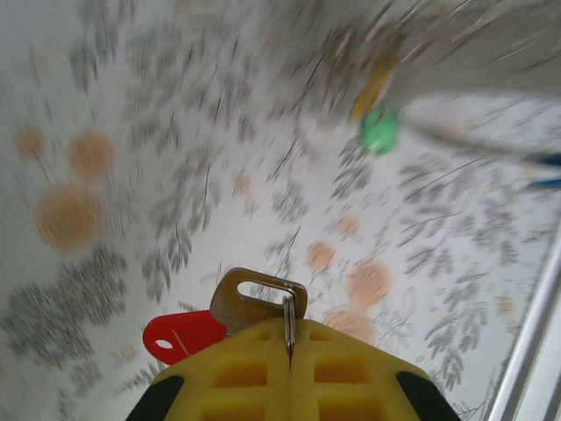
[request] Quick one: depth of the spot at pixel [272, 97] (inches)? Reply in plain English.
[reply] 9.0 in from the camera.
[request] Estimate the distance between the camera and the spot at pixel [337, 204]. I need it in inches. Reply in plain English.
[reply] About 9.1 in from the camera.
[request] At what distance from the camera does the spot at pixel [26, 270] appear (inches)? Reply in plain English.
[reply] 8.3 in or so.
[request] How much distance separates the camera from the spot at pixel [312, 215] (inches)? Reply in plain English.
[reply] It's roughly 9.0 in from the lens.
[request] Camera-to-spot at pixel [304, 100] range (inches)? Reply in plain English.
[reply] Somewhere near 9.1 in.
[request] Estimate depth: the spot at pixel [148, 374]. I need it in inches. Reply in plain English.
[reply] That's 8.5 in.
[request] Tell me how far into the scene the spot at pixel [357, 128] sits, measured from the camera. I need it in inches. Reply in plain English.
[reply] It's roughly 9.2 in from the lens.
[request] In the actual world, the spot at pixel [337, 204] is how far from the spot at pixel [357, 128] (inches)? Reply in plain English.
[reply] Somewhere around 2.1 in.
